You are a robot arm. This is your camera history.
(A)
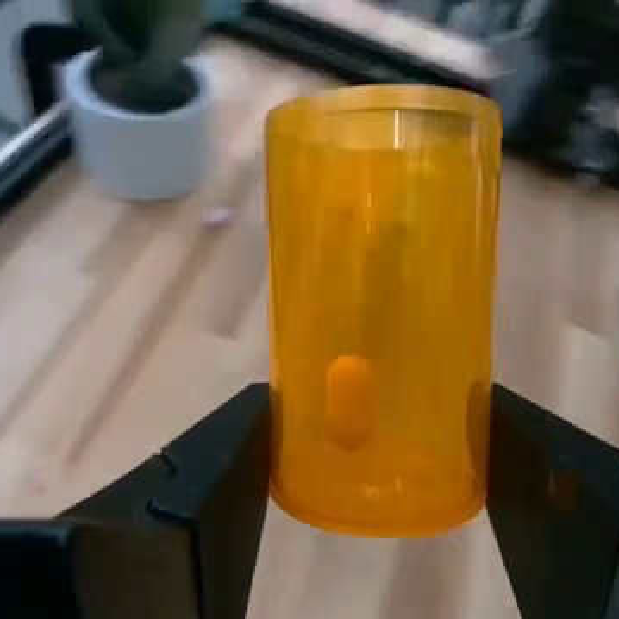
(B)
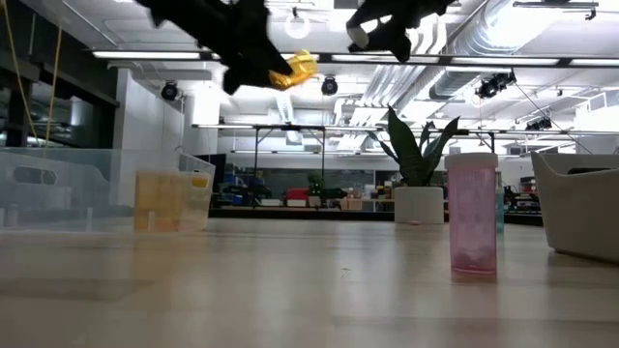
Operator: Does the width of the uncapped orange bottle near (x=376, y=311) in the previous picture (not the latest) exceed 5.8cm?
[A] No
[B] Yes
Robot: [A] No
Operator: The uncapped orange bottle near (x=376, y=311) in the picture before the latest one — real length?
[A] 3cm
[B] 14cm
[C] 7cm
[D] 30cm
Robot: [C] 7cm
